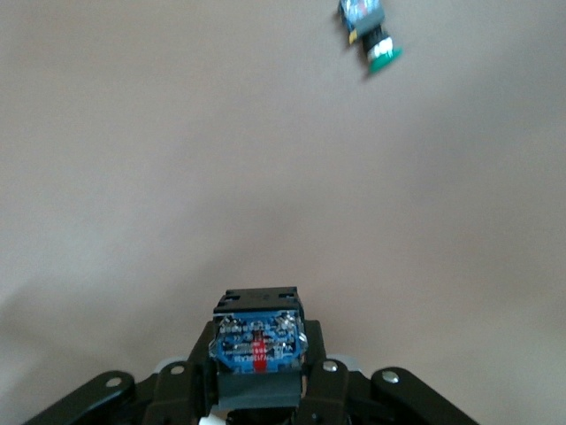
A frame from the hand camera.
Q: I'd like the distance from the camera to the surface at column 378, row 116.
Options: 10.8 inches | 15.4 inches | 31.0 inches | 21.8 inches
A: 15.4 inches
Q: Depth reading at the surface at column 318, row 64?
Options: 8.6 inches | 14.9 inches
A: 14.9 inches
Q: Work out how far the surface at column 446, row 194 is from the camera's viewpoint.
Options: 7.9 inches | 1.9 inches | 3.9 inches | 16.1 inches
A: 16.1 inches
